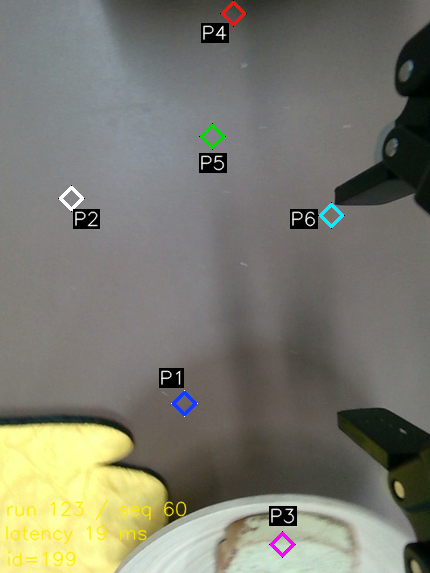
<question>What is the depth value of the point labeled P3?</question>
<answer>Around 30.0 centimeters.</answer>
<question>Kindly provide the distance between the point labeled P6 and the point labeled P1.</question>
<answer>About 23.8 centimeters, straight-line.</answer>
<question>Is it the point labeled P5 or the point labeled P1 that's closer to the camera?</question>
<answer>The point labeled P5 is the nearer one.</answer>
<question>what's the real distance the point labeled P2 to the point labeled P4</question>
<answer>That's roughly 21.1 centimeters.</answer>
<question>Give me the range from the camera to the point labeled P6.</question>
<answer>I'd say 33.0 centimeters.</answer>
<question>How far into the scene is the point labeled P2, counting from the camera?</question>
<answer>31.2 centimeters or so.</answer>
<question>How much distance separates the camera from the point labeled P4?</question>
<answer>I'd estimate 29.1 centimeters.</answer>
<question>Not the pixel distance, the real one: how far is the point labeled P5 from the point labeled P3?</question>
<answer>It comes to 36.5 centimeters.</answer>
